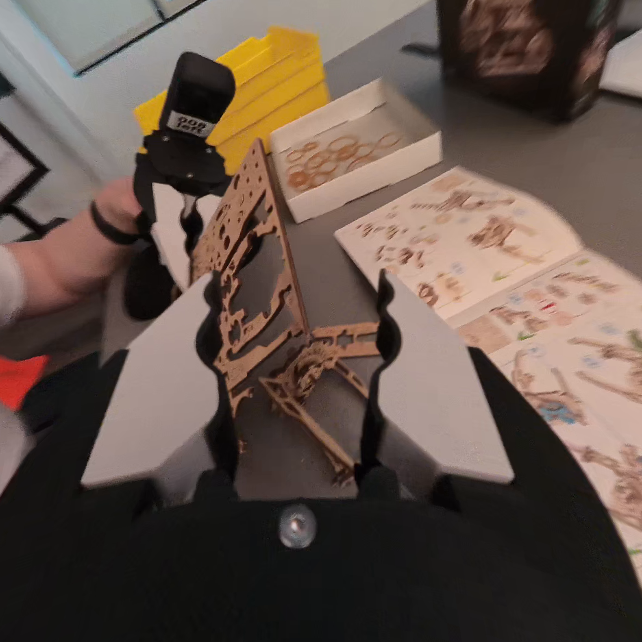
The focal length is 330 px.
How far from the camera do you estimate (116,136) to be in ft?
7.361

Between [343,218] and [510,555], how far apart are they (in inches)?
13.03

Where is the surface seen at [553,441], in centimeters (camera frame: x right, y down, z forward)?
(4.6, 2.4, 7.1)

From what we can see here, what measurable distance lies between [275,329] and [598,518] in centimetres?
24.4

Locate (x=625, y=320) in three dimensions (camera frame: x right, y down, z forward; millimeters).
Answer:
(183, -3, 211)

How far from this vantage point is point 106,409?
0.072m

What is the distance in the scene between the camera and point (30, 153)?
2.251ft

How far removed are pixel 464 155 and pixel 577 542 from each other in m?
0.367

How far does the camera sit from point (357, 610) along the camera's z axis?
0.149 ft

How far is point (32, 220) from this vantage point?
2.318 feet

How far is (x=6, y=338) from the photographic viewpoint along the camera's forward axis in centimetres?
181.0

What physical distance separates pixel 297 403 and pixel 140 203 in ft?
0.674

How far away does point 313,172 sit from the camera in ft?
1.345

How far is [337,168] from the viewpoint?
1.310 ft

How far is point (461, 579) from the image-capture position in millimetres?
49

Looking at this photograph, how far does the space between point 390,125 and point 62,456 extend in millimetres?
472

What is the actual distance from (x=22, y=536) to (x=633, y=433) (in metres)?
0.246

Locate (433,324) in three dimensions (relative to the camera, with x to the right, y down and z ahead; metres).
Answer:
(0.033, 0.000, 0.101)
